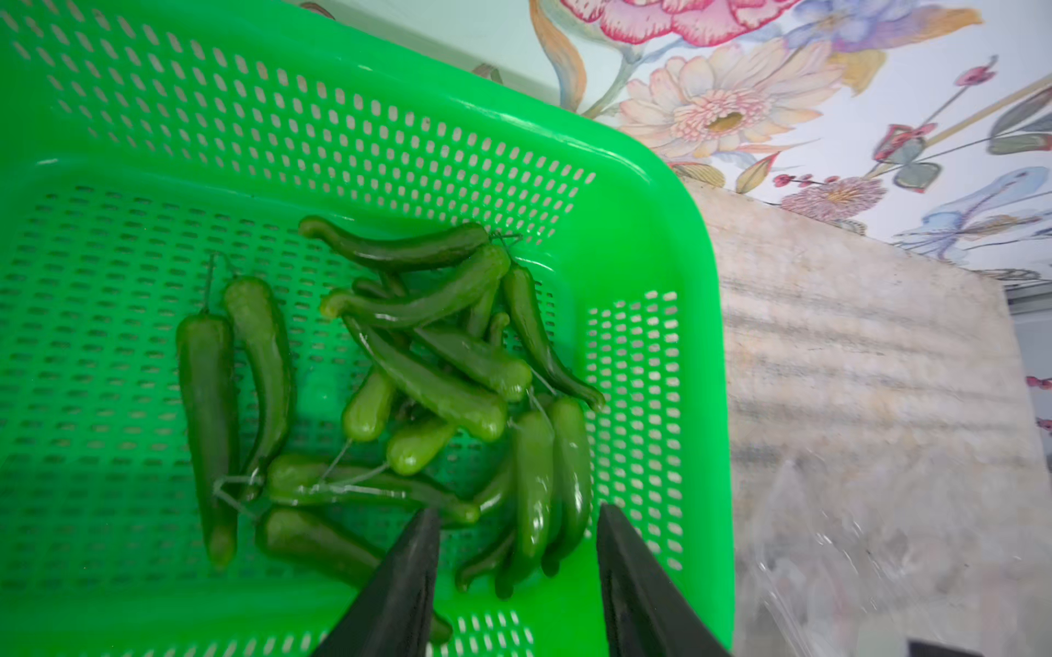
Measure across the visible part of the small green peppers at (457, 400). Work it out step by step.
True size ~ 7.1 cm
Edge pixels: (371, 355), (505, 425)
Apparent size = sqrt((505 - 371)**2 + (425 - 355)**2) = 151 px
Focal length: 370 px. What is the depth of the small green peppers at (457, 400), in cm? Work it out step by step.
Distance from the camera = focal length * true size / apparent size = 370 * 7.1 / 151 = 17.4 cm
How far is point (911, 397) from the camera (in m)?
0.396
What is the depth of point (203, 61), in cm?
14.7
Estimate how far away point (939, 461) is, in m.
0.392
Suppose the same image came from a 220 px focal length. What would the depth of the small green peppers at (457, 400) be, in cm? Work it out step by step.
Distance from the camera = focal length * true size / apparent size = 220 * 7.1 / 151 = 10.3 cm
